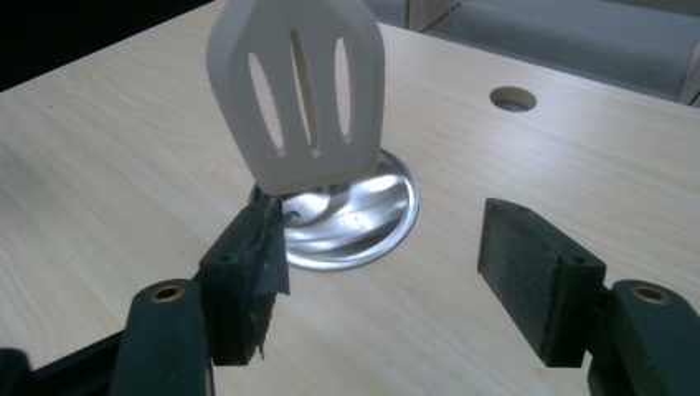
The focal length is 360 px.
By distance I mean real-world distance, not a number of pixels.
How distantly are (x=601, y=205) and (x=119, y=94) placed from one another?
21.03 inches

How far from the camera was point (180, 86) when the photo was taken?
0.448m

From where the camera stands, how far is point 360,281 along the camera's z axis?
261mm

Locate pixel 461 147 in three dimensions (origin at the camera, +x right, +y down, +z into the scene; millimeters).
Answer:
(108, -48, 347)

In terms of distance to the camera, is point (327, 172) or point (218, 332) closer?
point (218, 332)

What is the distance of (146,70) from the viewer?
0.481 meters

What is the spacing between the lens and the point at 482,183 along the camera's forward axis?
0.315 m

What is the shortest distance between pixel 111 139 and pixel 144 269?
0.622 feet

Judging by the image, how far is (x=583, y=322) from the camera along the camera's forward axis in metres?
0.069

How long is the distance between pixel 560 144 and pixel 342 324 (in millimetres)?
268

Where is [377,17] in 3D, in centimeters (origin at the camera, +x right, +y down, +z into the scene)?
(15.1, -97.8, 193.8)

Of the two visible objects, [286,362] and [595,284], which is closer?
[595,284]

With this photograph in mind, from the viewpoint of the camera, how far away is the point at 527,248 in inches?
3.10

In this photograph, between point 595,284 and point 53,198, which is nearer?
point 595,284

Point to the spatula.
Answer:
(297, 91)

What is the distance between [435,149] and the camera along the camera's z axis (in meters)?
0.348

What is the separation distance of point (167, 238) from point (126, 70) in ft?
1.043

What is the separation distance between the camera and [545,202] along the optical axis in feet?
0.980
